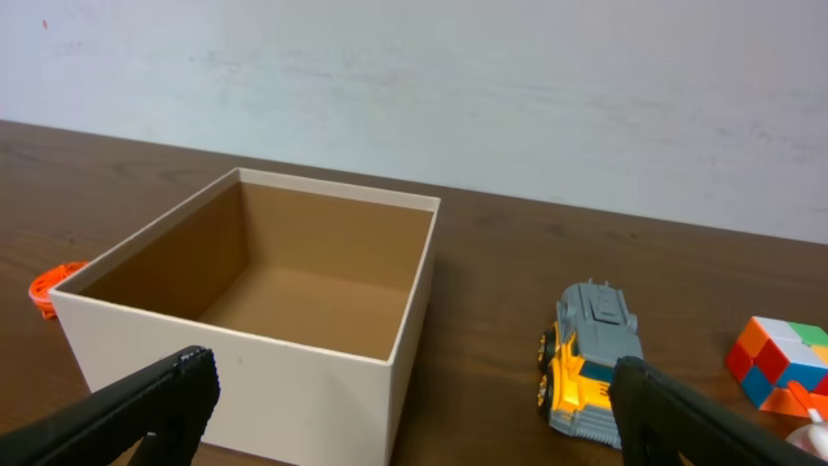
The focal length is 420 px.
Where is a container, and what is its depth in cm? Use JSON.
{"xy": [234, 377], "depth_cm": 21.2}
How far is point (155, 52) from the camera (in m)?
0.609
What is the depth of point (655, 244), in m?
0.517
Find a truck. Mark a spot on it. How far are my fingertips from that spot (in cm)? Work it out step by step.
Where the fingertips would meet: at (409, 385), depth ≈ 9.5 cm
Truck: at (589, 350), depth ≈ 26.1 cm
Ahead = object depth - fingertip depth = 26.1 - 9.5 = 16.6 cm
Right of the fingertips ≈ 11.2 cm
Down from the fingertips ≈ 3.9 cm
Straight-line distance = √(ahead² + right² + down²) = √(16.6² + 11.2² + 3.9²) = 20.4 cm
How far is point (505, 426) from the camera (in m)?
0.281
